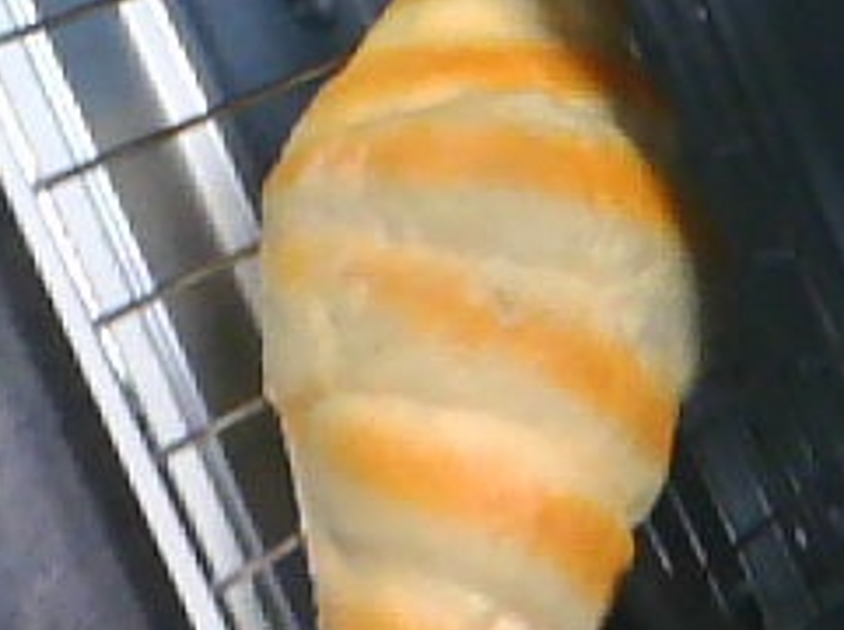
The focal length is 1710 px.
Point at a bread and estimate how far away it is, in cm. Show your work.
Pixel: (474, 243)
Opposite edges: (267, 390), (700, 321)
Span in the image = sqrt((700 - 267)**2 + (390 - 321)**2) = 438 px
Physical span ~ 7.0 cm
Depth = focal length * physical span / span in the image = 1710 * 7.0 / 438 = 27.3 cm
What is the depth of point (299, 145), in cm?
27.6
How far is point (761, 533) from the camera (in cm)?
40.7
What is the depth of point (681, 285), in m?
0.27
